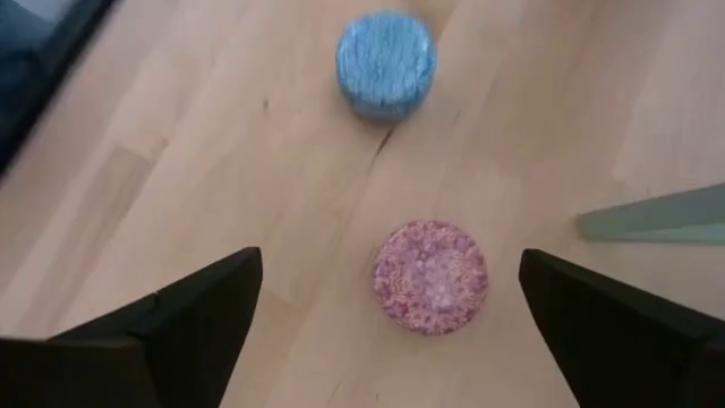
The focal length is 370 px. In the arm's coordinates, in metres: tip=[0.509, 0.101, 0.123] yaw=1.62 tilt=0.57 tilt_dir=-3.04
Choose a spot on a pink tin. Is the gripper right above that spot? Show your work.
Pink tin: at (431, 275)
Where the gripper would land: (387, 274)
Offset right in the image: about 0.024 m
Offset up in the image: about -0.001 m
Image right, in the arm's axes = (cos(yaw), sin(yaw)) = (cos(1.62), sin(1.62)) = (-0.049, 0.999)
Image up, in the arm's axes = (-sin(yaw), cos(yaw)) = (-0.999, -0.049)
Move = offset right * image right + offset up * image up = 0.024 * (-0.049, 0.999) + (-0.001) * (-0.999, -0.049) = (0.000, 0.024) m
Target = tip + move = (0.509, 0.101) + (0.000, 0.024) = (0.509, 0.125) m
Length of the move = sqrt(0.000^2 + 0.024^2) = 0.024 m
Lined up (within 0.02 m)? 0.024 >= 0.02, so no
